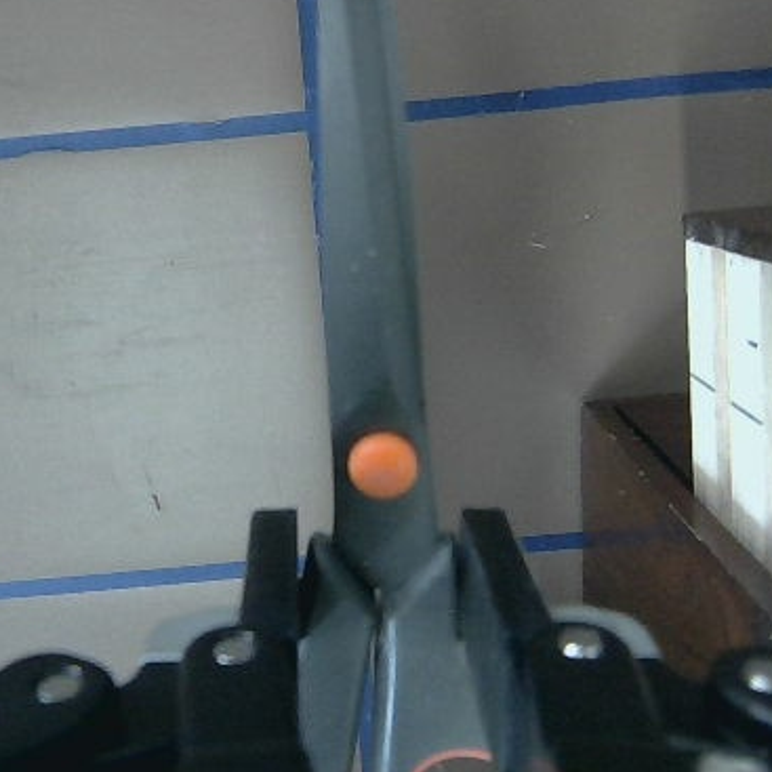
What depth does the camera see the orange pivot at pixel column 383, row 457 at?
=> 14.3 cm
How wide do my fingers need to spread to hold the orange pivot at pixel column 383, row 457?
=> 1.0 cm
